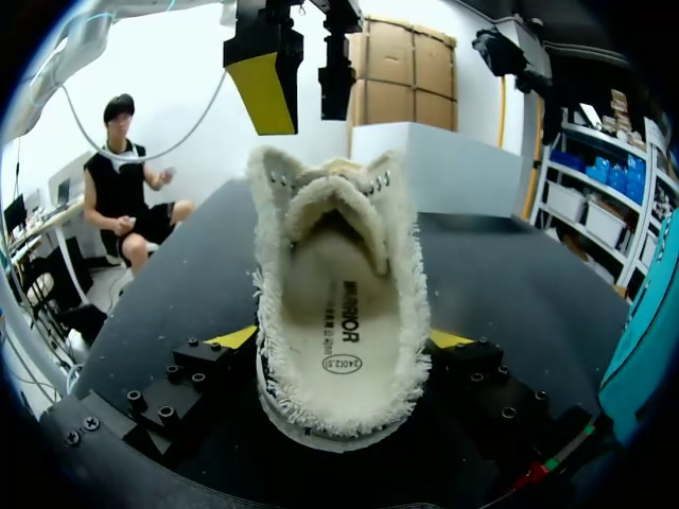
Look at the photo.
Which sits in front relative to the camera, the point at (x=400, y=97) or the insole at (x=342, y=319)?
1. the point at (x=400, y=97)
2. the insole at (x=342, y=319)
2. the insole at (x=342, y=319)
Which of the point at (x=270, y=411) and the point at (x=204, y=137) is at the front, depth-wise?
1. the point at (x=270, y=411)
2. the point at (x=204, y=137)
1. the point at (x=270, y=411)
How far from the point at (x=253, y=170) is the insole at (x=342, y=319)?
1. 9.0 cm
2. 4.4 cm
1. 9.0 cm
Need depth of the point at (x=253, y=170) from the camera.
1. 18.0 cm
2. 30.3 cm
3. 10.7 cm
3. 10.7 cm
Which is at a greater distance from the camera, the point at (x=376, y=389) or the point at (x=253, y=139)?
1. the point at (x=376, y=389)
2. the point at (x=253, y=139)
2. the point at (x=253, y=139)
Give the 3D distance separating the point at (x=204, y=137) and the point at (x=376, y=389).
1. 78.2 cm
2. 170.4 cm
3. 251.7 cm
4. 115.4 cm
2. 170.4 cm
